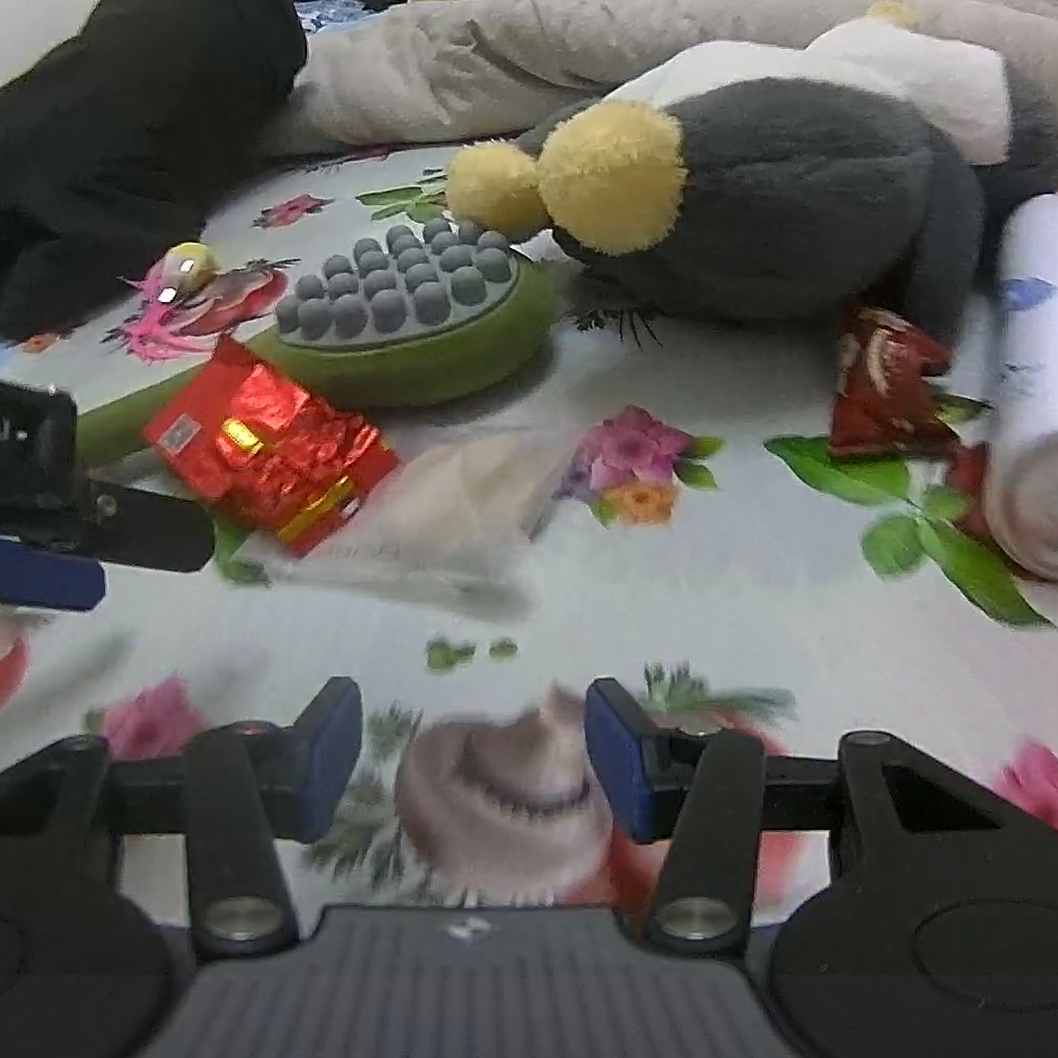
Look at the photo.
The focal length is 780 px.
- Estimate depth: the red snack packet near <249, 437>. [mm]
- Roughly 279 mm.
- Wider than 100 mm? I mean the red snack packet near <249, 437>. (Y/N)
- N.
